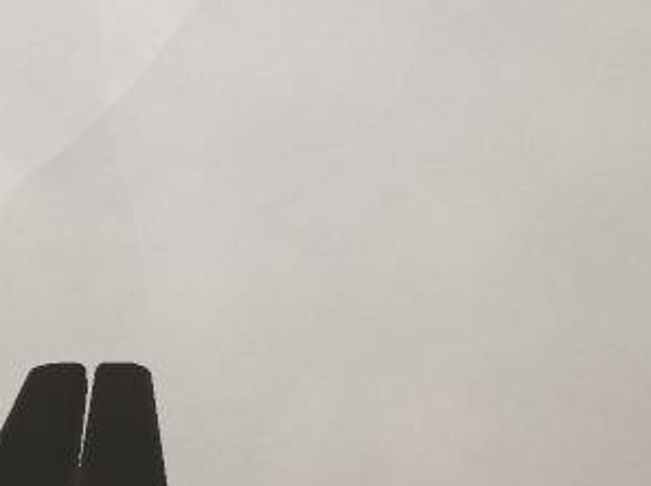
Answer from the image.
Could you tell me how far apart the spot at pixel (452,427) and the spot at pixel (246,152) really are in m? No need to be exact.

0.05m.

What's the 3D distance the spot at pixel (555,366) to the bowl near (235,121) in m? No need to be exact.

0.06m.

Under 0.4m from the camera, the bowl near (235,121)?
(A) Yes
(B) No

(A)

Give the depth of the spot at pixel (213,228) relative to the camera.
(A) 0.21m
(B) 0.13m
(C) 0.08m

(A)

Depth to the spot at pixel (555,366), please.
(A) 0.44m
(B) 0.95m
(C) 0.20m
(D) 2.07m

(C)

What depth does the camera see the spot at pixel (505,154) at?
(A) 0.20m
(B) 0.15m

(A)

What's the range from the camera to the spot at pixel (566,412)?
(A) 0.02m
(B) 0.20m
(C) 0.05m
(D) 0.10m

(B)

